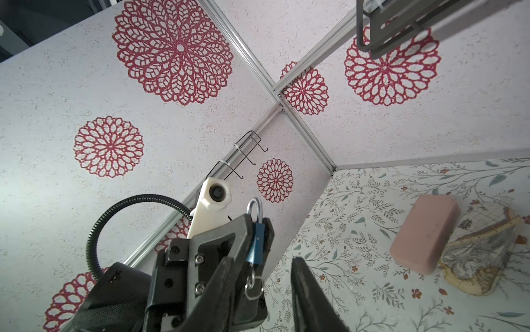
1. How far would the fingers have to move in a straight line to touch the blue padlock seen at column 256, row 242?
About 36 millimeters straight-line.
